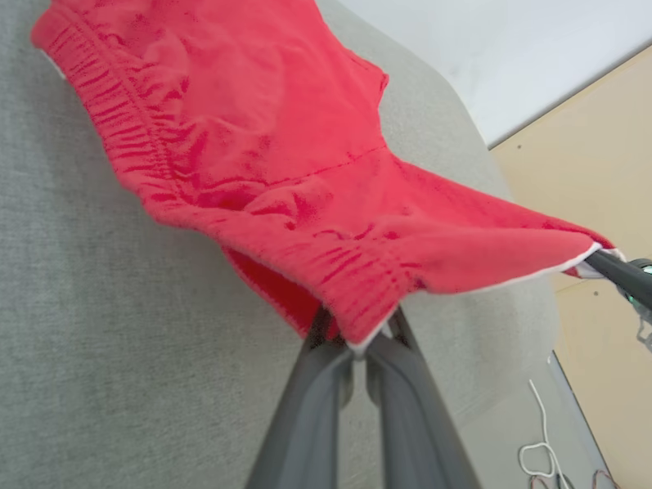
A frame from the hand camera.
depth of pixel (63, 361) The distance from the camera to pixel (63, 361) is 145 mm.
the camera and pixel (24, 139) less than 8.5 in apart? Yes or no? yes
